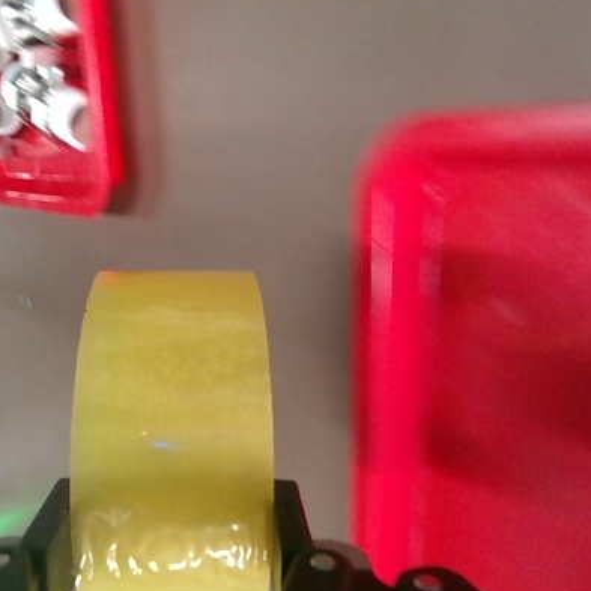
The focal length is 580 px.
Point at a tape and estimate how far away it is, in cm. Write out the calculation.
Pixel: (173, 530)
Edges: (71, 450), (271, 446)
Size in pixels = sqrt((271 - 71)**2 + (450 - 446)**2) = 200 px
Actual size ~ 4.7 cm
Distance = focal length * actual size / size in pixels = 580 * 4.7 / 200 = 13.6 cm
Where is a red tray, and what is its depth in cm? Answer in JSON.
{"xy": [527, 274], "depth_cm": 24.5}
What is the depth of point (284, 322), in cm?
36.3
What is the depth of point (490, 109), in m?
0.241
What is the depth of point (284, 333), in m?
0.366
